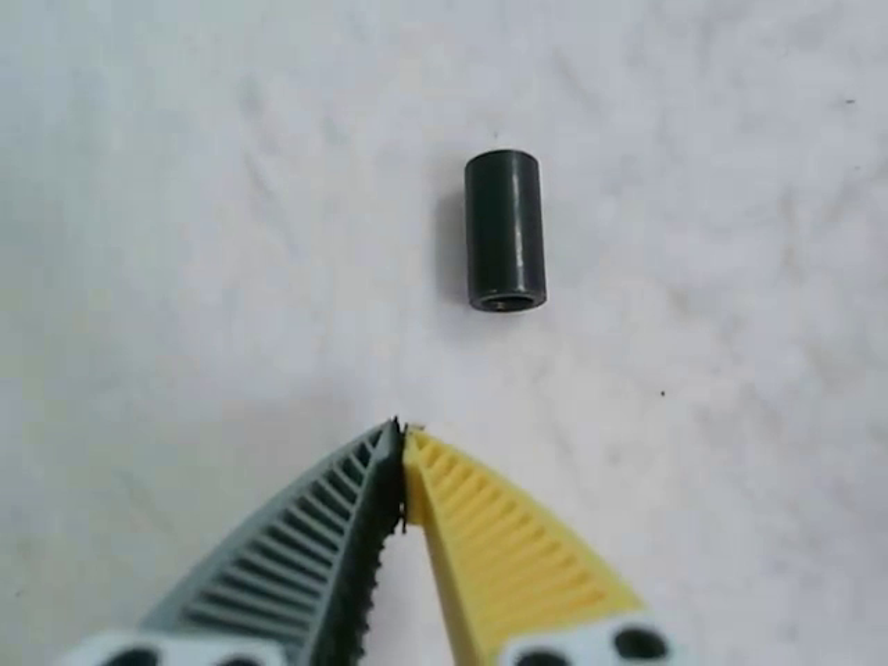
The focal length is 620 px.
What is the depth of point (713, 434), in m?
0.149
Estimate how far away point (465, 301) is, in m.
0.157
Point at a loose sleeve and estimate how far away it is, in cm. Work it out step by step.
Position in the image: (502, 231)
Edges: (501, 150), (508, 311)
Size in the image = sqrt((508 - 501)**2 + (311 - 150)**2) = 161 px
Actual size ~ 3.8 cm
Distance from the camera = focal length * actual size / size in the image = 620 * 3.8 / 161 = 14.6 cm
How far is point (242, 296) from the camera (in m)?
0.160
